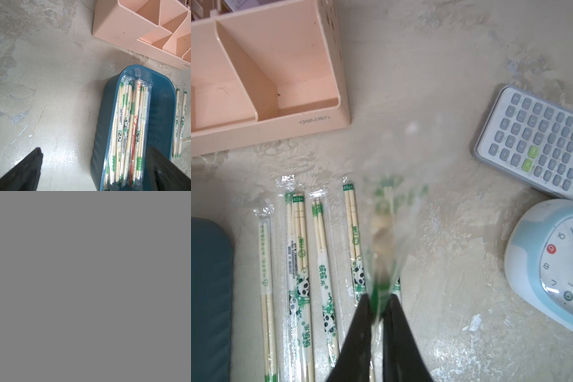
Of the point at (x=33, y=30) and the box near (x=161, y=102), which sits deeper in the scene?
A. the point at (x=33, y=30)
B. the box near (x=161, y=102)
B. the box near (x=161, y=102)

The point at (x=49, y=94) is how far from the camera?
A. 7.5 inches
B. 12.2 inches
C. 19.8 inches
A. 7.5 inches

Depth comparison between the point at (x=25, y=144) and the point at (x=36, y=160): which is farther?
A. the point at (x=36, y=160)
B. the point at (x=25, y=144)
B. the point at (x=25, y=144)

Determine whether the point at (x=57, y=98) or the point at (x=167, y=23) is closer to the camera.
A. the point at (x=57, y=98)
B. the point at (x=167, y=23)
A. the point at (x=57, y=98)

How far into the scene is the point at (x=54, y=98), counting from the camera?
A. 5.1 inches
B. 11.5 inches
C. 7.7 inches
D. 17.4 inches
C. 7.7 inches

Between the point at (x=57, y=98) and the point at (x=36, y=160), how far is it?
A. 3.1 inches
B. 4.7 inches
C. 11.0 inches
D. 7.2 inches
B. 4.7 inches

